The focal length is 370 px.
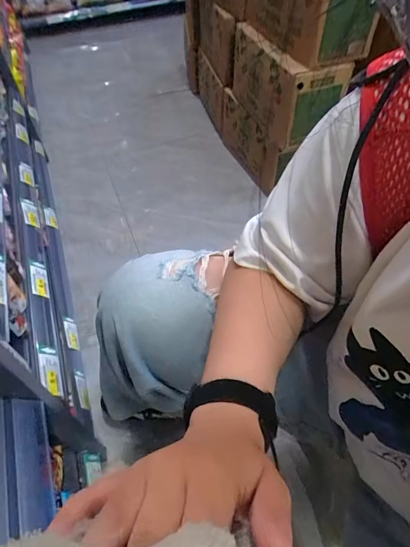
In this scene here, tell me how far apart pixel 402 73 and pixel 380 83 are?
0.02 metres

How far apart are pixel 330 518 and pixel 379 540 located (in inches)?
1.94

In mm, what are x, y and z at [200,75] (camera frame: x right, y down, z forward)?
(-20, -965, 1803)

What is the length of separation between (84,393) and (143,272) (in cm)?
48.4

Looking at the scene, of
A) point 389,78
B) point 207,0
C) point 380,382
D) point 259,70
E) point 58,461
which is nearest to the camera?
point 389,78

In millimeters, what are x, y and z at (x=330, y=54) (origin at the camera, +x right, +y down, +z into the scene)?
(328, -573, 969)

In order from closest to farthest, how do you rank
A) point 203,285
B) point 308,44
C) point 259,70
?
point 203,285 < point 308,44 < point 259,70

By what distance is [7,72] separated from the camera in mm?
1405

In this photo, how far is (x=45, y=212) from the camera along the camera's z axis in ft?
4.11

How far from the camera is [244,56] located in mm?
1239

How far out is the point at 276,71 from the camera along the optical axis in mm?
1057

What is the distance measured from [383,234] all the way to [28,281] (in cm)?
66.9

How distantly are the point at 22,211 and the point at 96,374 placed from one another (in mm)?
451

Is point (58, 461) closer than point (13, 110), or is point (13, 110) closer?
point (58, 461)

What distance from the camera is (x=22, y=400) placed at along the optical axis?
1.629 ft

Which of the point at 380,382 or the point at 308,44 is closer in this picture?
the point at 380,382

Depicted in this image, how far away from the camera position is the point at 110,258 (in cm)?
127.1

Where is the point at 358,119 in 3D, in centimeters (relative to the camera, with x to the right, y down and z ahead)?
(11.4, -11.4, 27.5)

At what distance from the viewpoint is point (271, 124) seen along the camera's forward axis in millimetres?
1200

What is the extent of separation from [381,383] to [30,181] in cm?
103.3

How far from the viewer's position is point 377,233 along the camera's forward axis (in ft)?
1.00

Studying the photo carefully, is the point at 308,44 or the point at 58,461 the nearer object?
the point at 58,461

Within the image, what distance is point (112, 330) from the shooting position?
1.511 feet
